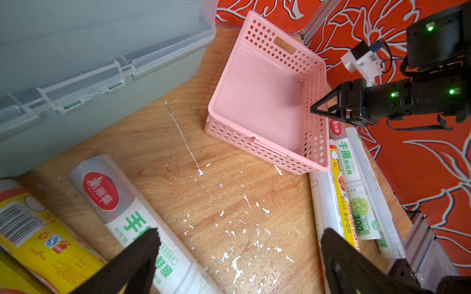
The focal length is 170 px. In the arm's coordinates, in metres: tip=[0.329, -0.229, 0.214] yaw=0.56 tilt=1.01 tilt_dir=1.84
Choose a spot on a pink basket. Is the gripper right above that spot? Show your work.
Pink basket: at (272, 81)
Spot straight below the gripper: (186, 234)
Gap right in the image ≈ 0.189 m
Gap up in the image ≈ 0.364 m
Image right, in the arm's axes = (cos(yaw), sin(yaw)) = (cos(0.56), sin(0.56)) = (0.847, 0.531)
Image up, in the arm's axes = (-sin(yaw), cos(yaw)) = (-0.531, 0.847)
Move = gap right × image right + gap up × image up = 0.189 × (0.847, 0.531) + 0.364 × (-0.531, 0.847) = (-0.033, 0.409) m
Target = tip + move = (0.329, -0.229) + (-0.033, 0.409) = (0.296, 0.180) m
Distance to move = √((-0.033)² + 0.409²) = 0.410 m
Lined up (within 0.02 m)? 0.410 ≥ 0.02, so no
